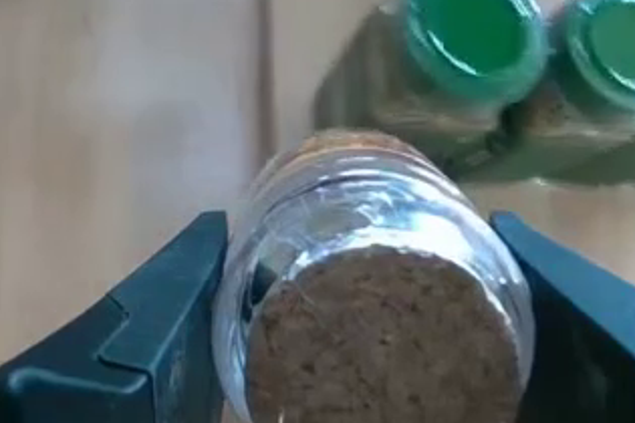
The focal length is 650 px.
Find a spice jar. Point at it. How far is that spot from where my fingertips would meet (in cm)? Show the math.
Where the fingertips would meet: pixel (357, 240), depth: about 10.9 cm
Spice jar: pixel (373, 337), depth: about 6.8 cm
Ahead = object depth - fingertip depth = 6.8 - 10.9 = -4.1 cm
Right of the fingertips: about -0.2 cm
Down from the fingertips: about 0.3 cm
Distance = sqrt(ahead^2 + right^2 + down^2) = sqrt((-4.1)^2 + (-0.2)^2 + 0.3^2) = 4.1 cm
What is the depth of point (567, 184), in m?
0.283
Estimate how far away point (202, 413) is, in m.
0.079
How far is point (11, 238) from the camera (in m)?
0.279
